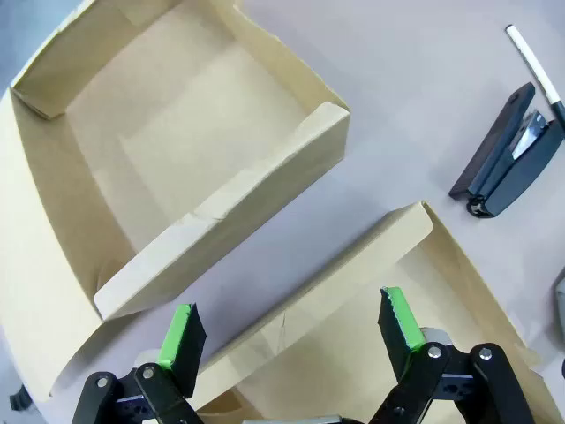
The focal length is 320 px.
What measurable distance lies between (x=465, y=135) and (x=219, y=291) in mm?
236

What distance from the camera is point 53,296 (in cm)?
17.4

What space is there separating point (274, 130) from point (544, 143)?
0.733ft

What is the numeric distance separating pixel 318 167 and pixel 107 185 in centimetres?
19.1

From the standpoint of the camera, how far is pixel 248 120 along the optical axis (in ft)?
0.813

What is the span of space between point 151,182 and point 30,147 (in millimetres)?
111

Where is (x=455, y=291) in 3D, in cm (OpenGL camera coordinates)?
(13.3, -5.8, -21.7)

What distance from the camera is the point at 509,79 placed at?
0.733 feet

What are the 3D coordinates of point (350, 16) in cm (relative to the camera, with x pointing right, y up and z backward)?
(6.2, 18.2, -24.7)

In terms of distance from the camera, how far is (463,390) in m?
0.083

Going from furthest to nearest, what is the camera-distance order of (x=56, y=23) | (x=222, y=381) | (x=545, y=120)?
(x=56, y=23) → (x=545, y=120) → (x=222, y=381)

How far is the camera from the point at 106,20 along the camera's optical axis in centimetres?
21.9

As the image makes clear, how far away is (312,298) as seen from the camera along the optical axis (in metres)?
0.153

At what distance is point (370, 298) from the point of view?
22.6 centimetres

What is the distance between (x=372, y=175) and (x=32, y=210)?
25.4 cm

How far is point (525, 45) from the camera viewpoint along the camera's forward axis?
220 millimetres

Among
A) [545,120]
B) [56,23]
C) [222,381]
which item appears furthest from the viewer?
[56,23]

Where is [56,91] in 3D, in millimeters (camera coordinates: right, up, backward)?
(-223, 124, -242)

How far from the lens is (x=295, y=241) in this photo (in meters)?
0.238

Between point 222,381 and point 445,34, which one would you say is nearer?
point 222,381

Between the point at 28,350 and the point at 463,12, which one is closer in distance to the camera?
the point at 28,350

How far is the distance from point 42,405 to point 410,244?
434mm

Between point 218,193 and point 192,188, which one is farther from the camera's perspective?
point 192,188
